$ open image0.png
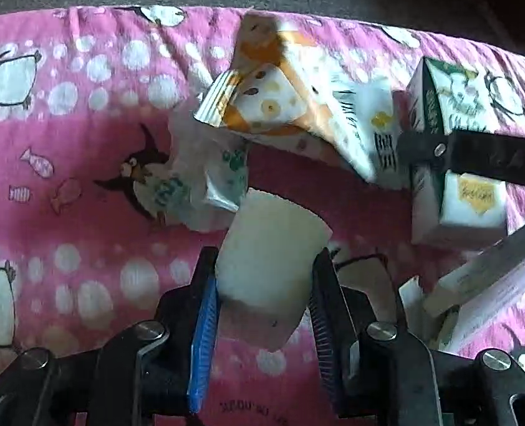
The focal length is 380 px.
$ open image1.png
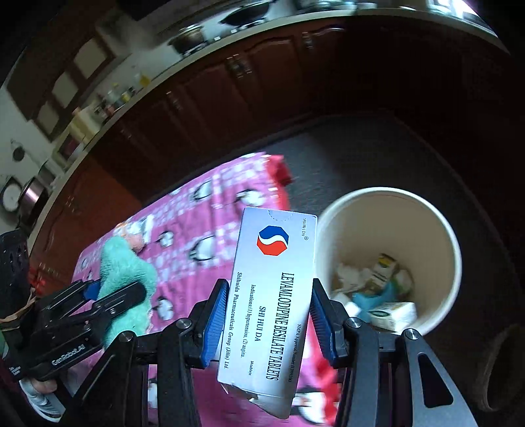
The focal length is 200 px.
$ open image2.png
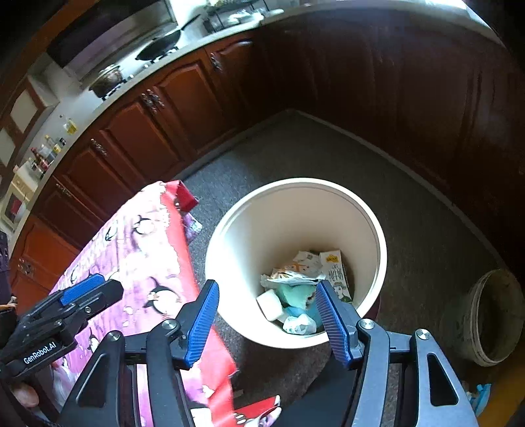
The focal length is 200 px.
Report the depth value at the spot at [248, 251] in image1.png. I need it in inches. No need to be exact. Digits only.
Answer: 5
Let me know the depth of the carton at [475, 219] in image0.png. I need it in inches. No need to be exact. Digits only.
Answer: 7
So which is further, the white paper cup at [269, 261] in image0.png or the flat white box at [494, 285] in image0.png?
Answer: flat white box
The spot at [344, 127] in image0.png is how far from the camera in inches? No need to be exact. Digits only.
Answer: 7
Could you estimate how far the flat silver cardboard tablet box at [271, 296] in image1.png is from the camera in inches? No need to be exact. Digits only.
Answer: 4
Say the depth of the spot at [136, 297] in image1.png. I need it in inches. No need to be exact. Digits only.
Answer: 6
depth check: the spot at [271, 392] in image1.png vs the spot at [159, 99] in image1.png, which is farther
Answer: spot at [159, 99] in image1.png
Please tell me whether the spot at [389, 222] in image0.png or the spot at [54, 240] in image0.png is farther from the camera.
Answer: spot at [389, 222] in image0.png
